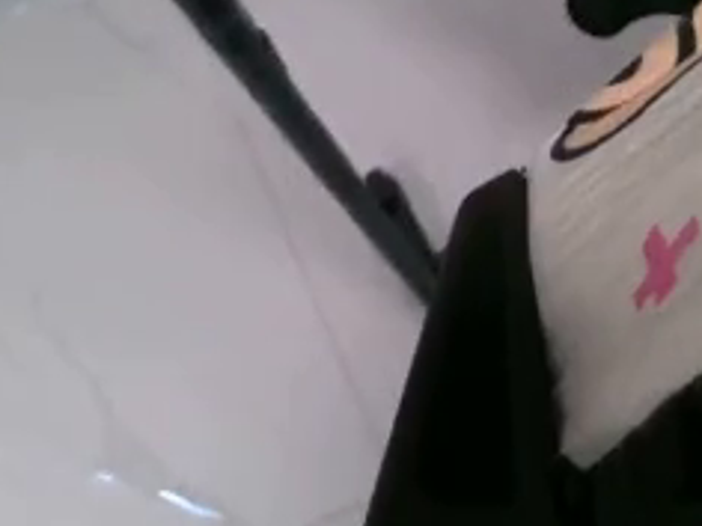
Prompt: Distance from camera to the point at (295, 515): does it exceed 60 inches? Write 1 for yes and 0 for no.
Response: 0

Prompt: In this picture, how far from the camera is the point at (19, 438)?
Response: That's 113.6 centimetres.

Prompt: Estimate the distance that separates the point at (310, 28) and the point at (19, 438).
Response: approx 59.7 centimetres

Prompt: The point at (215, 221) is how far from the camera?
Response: Roughly 116.5 centimetres.

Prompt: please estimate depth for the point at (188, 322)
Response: Estimated at 112.6 centimetres.

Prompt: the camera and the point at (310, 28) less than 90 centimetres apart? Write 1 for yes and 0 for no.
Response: 0

